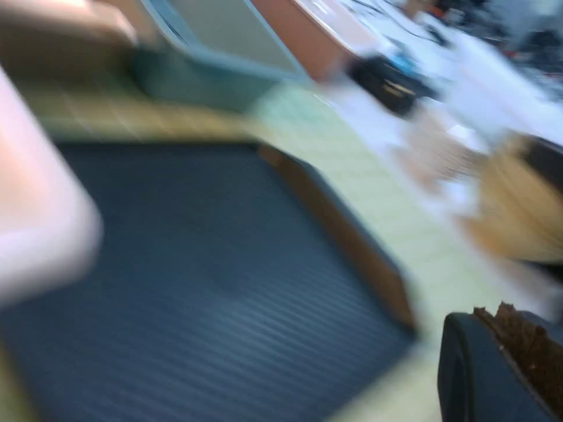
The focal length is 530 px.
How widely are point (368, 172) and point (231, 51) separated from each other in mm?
275

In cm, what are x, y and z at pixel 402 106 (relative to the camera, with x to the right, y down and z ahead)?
(25.8, -22.4, 113.1)

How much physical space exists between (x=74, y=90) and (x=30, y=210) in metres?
0.343

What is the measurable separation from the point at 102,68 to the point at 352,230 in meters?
0.316

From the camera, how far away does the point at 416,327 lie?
0.569 metres

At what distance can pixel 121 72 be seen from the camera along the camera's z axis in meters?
0.544

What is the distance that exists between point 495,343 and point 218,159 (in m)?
0.530

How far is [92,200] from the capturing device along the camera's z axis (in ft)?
1.472

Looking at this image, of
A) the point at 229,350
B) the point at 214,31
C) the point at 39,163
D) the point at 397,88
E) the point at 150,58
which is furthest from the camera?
the point at 397,88

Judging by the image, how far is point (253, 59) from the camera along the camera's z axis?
756 mm

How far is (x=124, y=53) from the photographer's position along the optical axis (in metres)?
0.511

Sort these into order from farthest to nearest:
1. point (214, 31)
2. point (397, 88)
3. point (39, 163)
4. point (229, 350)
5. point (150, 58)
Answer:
point (397, 88) > point (214, 31) > point (150, 58) > point (229, 350) > point (39, 163)

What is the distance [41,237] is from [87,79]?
1.176 feet

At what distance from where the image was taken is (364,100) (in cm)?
108.8

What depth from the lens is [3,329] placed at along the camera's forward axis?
1.045ft

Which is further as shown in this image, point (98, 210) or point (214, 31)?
point (214, 31)

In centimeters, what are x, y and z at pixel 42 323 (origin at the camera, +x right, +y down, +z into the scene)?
(-15.2, 7.2, 34.1)

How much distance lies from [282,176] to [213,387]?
333 millimetres

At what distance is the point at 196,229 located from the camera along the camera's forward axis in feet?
1.629

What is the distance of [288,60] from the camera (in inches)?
28.73

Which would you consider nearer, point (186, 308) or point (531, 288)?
point (186, 308)

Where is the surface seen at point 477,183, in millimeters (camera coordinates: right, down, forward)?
(320, -46, 864)
